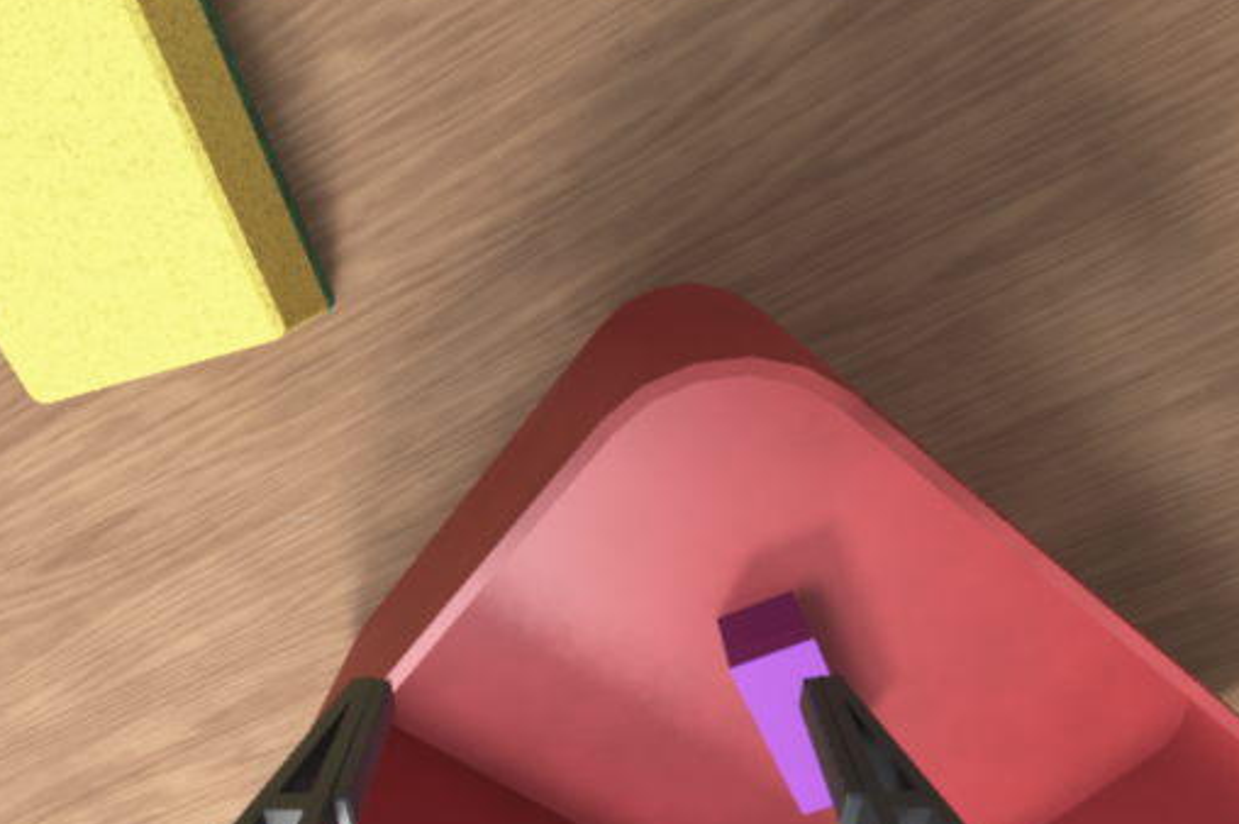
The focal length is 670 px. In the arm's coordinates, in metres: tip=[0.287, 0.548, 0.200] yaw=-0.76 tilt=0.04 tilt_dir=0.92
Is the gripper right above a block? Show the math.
Block: pixel (774, 683)
Where the gripper would land: (597, 444)
Error right in the picture: about 0.055 m
Error up in the picture: about -0.073 m
Picture right, in the arm's axes = (cos(yaw), sin(yaw)) = (cos(-0.76), sin(-0.76)) = (0.725, -0.689)
Picture up, in the arm's axes = (-sin(yaw), cos(yaw)) = (0.689, 0.725)
Move = error right * picture right + error up * picture up = 0.055 * (0.725, -0.689) + (-0.073) * (0.689, 0.725) = (-0.010, -0.091) m
Target = tip + move = (0.287, 0.548) + (-0.010, -0.091) = (0.277, 0.457) m
Length of the move = sqrt((-0.010)^2 + (-0.091)^2) = 0.092 m
Lined up (within 0.02 m)? 0.092 >= 0.02, so no
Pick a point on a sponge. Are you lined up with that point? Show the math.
Sponge: pixel (62, 113)
Where the gripper would land: (597, 444)
Error right in the picture: about -0.114 m
Error up in the picture: about 0.092 m
Picture right, in the arm's axes = (cos(yaw), sin(yaw)) = (cos(-0.76), sin(-0.76)) = (0.725, -0.689)
Picture up, in the arm's axes = (-sin(yaw), cos(yaw)) = (0.689, 0.725)
Move = error right * picture right + error up * picture up = -0.114 * (0.725, -0.689) + 0.092 * (0.689, 0.725) = (-0.019, 0.145) m
Target = tip + move = (0.287, 0.548) + (-0.019, 0.145) = (0.268, 0.693) m
Length of the move = sqrt((-0.019)^2 + 0.145^2) = 0.146 m
Lined up (within 0.02 m)? 0.146 >= 0.02, so no
